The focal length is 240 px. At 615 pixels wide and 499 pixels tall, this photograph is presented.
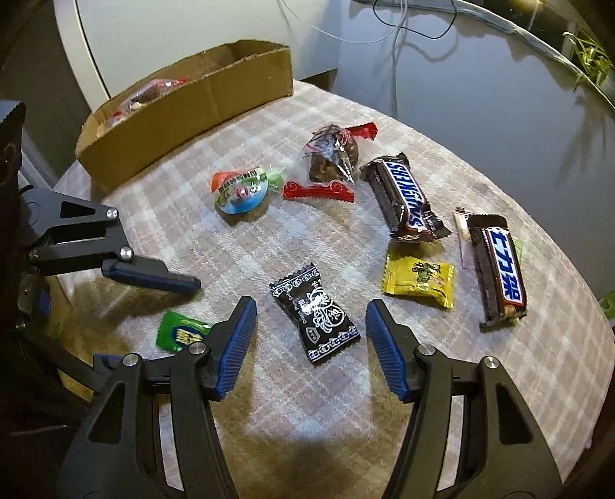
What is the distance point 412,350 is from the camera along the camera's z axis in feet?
0.244

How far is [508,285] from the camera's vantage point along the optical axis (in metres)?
0.104

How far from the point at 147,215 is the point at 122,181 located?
7.4 centimetres

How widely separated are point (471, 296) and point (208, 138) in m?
0.266

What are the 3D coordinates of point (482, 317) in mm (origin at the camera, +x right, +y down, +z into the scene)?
(111, 48, 116)

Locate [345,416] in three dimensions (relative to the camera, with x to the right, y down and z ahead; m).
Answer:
(0.019, 0.089, 0.097)

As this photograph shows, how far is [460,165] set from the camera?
184 mm

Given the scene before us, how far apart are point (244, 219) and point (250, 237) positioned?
0.052ft

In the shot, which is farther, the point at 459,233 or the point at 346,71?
the point at 346,71

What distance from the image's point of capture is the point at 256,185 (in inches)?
5.99

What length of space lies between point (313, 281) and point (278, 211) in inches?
2.30

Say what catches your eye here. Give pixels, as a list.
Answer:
- desk (544, 377)

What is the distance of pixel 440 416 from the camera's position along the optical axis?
0.044 metres

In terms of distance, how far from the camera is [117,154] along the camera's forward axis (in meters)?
0.158

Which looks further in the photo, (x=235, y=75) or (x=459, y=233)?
(x=235, y=75)

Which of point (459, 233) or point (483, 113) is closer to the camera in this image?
point (459, 233)

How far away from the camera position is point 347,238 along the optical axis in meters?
0.149

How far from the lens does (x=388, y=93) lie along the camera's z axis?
0.553 meters
